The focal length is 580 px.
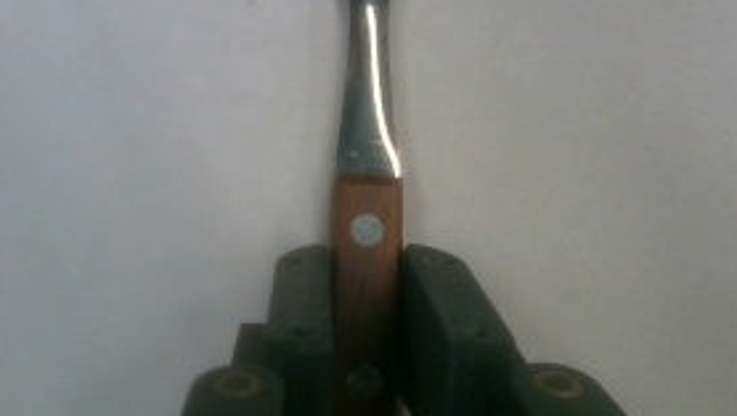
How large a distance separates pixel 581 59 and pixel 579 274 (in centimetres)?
4.4

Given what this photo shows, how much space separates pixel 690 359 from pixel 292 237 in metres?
0.082

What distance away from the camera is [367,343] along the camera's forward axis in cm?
8.9

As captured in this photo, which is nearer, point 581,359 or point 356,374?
point 356,374

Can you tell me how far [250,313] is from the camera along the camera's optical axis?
111 millimetres

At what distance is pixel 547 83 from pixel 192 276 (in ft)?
0.270

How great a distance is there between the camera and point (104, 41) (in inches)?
4.66

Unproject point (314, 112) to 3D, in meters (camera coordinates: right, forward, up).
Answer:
(-0.011, 0.119, 0.019)

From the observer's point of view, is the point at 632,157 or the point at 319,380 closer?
the point at 319,380

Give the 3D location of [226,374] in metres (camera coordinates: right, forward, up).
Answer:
(-0.017, 0.067, -0.020)

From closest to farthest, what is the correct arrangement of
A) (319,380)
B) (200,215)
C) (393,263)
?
(319,380) → (393,263) → (200,215)

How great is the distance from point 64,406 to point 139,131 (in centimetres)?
5.7

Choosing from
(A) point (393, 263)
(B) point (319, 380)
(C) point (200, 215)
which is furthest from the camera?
(C) point (200, 215)

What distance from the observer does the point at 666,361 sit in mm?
116

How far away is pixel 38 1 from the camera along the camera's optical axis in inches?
4.68

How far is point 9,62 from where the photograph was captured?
0.381 feet

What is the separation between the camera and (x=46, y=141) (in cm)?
11.4

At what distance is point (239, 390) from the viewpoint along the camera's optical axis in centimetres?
6.4

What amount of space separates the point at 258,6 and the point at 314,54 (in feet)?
0.052

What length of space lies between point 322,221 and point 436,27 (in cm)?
4.7

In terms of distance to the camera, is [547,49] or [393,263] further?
[547,49]

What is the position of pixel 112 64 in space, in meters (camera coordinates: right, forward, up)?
(-0.053, 0.118, 0.030)

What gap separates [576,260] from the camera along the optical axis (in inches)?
4.65
